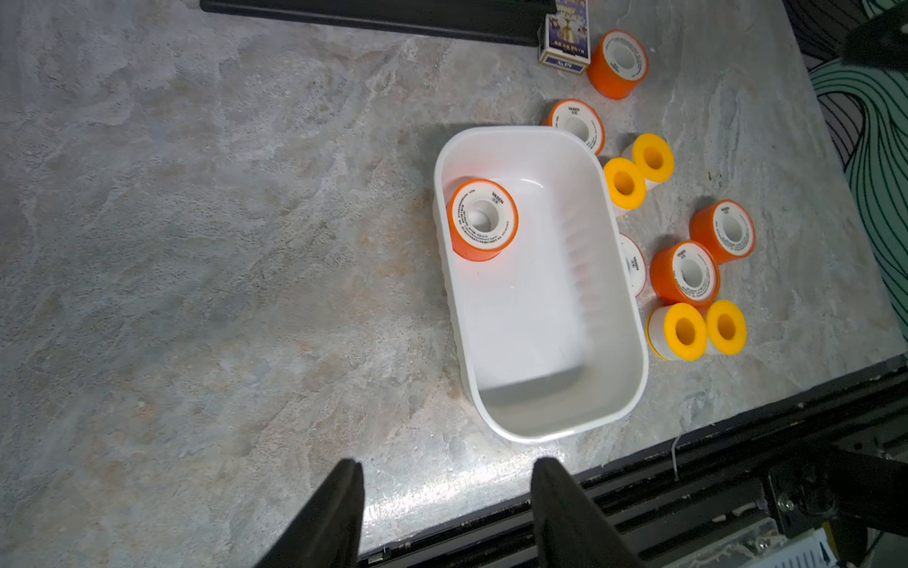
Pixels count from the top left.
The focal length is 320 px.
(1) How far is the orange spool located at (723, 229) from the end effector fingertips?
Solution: 44.8 cm
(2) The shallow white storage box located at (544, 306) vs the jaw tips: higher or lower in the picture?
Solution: higher
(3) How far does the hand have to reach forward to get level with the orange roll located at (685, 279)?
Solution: 26.5 cm
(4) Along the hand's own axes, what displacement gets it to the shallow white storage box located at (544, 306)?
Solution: 9.6 cm right, 7.2 cm down, 21.5 cm forward
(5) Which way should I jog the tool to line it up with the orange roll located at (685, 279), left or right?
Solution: right
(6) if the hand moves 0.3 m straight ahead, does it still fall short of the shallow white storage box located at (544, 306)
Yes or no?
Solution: no
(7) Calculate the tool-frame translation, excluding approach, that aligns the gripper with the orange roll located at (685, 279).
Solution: 27.0 cm right, 6.6 cm down
